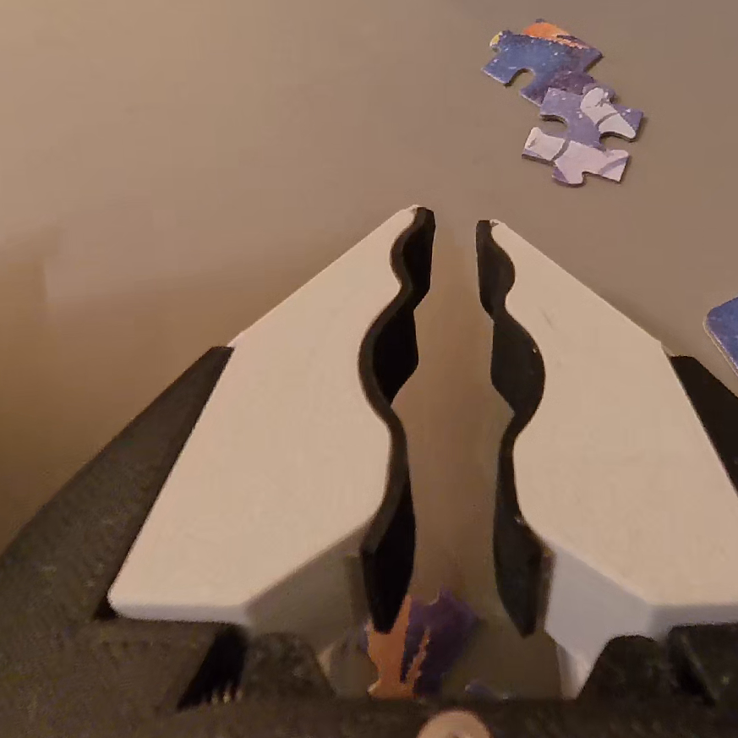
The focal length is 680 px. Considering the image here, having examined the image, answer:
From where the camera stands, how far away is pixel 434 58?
8.65 inches

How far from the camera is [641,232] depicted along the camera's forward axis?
0.183 metres

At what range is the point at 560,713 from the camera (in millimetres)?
55

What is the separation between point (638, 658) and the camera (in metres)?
0.060

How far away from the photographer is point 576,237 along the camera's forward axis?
0.611 feet

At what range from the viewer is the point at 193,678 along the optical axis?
2.55 inches

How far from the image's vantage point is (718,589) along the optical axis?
2.53 inches

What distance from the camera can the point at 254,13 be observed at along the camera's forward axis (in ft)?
0.793

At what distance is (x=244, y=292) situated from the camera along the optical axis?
200mm
